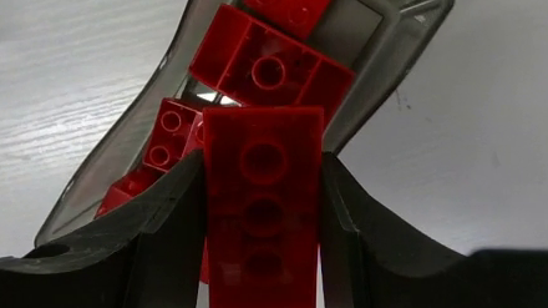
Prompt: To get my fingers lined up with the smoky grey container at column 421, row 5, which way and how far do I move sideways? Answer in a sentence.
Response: That's 5.6 cm to the right.

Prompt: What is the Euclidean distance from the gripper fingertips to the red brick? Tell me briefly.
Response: Something like 2.3 cm.

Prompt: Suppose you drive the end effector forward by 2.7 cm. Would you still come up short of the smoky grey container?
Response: yep

